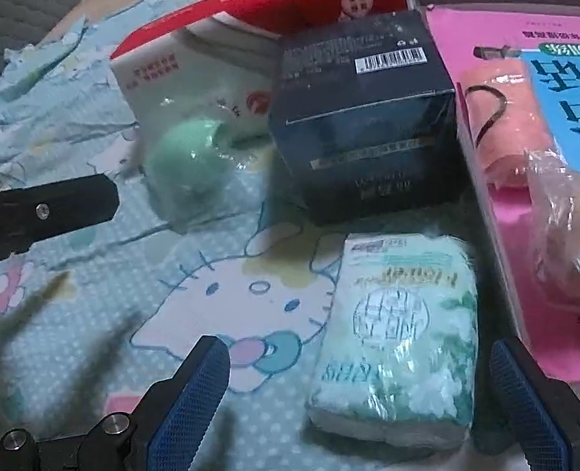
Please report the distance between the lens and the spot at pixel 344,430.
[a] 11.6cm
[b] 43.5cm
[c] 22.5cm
[a] 11.6cm
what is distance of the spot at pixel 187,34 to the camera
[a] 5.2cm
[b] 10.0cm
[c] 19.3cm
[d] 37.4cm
[c] 19.3cm
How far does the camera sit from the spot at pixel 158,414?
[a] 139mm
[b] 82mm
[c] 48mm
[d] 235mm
[b] 82mm
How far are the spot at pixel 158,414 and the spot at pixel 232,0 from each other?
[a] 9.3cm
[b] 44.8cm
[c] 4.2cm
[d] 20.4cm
[d] 20.4cm
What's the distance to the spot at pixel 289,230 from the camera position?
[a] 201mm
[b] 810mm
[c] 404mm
[a] 201mm
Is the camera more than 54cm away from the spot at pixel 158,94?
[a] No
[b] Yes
[a] No
